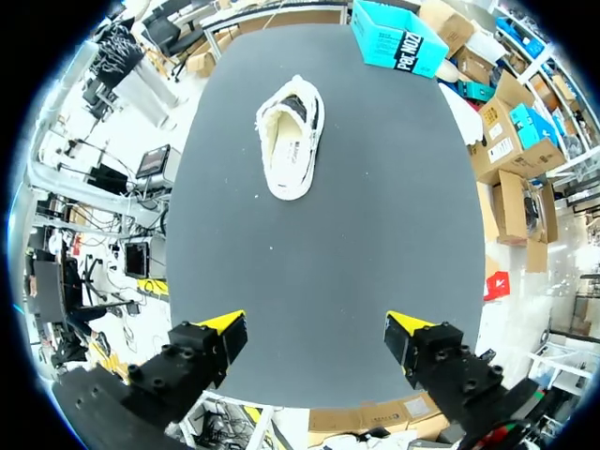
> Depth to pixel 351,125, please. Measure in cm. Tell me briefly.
Around 34.8 cm.
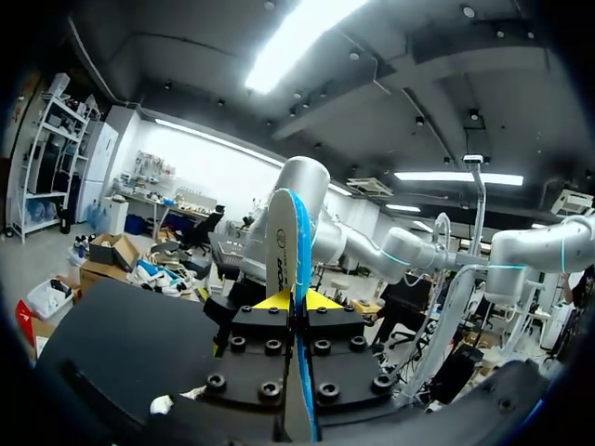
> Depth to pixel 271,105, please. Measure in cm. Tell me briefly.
Around 356.6 cm.
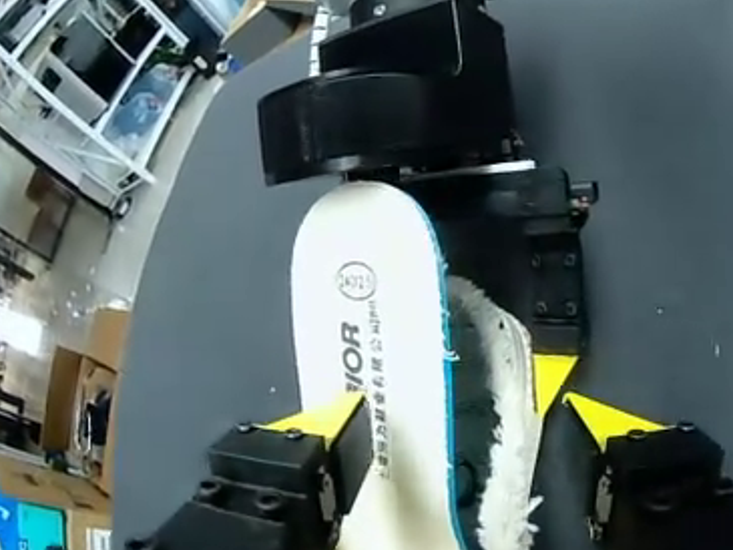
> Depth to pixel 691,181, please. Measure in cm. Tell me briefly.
Around 17.6 cm.
